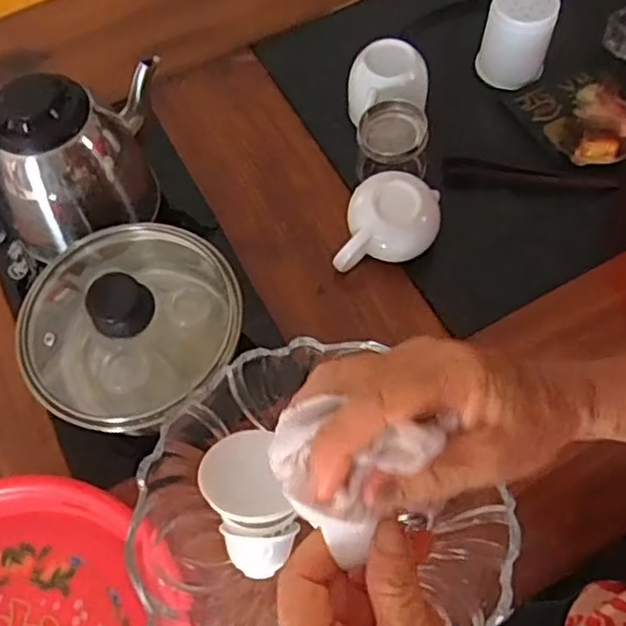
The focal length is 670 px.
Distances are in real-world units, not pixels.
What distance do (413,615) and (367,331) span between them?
333 millimetres

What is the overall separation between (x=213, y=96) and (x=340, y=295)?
0.26 metres

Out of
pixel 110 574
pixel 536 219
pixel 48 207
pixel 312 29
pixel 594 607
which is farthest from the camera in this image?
pixel 312 29

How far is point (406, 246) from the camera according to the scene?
0.56m

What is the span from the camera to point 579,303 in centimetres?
57.0

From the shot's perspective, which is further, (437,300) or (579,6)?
(579,6)

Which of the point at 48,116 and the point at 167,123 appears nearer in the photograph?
the point at 48,116

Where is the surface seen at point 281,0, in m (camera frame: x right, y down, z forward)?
(-0.035, -0.346, 0.741)

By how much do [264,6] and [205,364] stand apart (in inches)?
17.04

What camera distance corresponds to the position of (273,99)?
2.190ft

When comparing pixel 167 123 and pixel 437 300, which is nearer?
pixel 437 300

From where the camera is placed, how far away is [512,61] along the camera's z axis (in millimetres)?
658

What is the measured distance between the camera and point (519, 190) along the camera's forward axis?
0.62 m

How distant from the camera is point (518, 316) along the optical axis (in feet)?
1.85

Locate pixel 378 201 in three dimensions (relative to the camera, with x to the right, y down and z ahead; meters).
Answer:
(0.054, -0.092, 0.553)

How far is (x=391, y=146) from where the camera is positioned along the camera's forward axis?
618 mm

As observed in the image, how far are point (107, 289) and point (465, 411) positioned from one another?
28.6 cm

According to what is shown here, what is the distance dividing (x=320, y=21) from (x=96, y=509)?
537 mm

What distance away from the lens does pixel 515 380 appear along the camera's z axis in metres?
0.27

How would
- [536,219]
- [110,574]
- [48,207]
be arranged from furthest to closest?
1. [536,219]
2. [48,207]
3. [110,574]

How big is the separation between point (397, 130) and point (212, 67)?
220 mm

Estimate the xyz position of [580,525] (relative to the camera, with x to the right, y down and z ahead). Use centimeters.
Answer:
(19.2, 15.2, 47.9)

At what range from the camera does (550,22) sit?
24.49 inches
